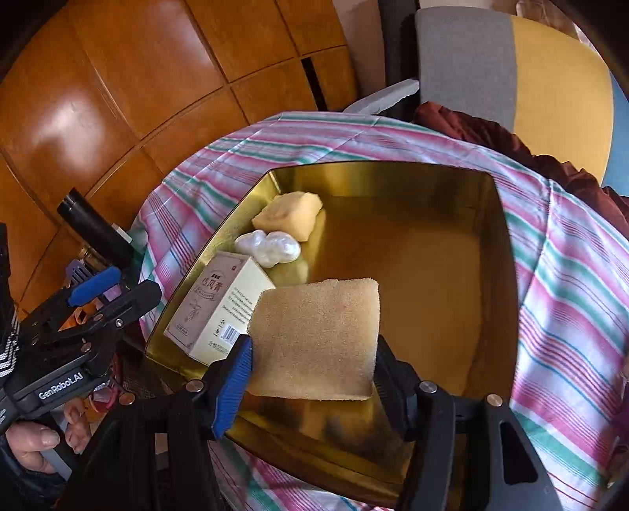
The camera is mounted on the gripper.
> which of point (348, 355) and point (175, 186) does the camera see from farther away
point (175, 186)
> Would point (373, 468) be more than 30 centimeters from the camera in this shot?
no
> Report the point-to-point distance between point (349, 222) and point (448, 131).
31.6 centimeters
